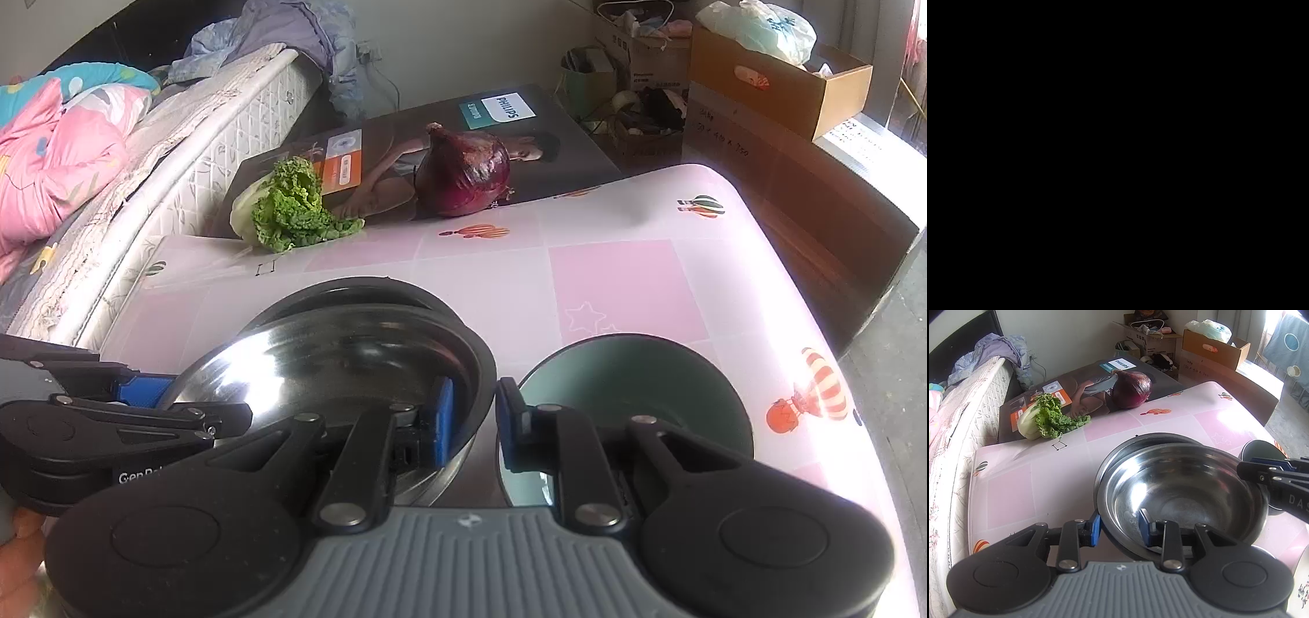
1. camera to the surface at (1144, 466) longer than camera to the pink table seen at (1029, 485)?
No
2. camera to the surface at (1248, 360) longer than camera to the surface at (1225, 461)?
Yes
3. camera to the surface at (1166, 344) longer than camera to the large steel bowl seen at (1185, 497)?
Yes
4. camera to the surface at (1150, 471) longer than camera to the surface at (1070, 358)?
No
5. How far into the scene is the surface at (1158, 487), counting from the camera?
177mm
6. Estimate the real-world distance between the large steel bowl seen at (1185, 497) and the pink table seen at (1029, 485).
231mm
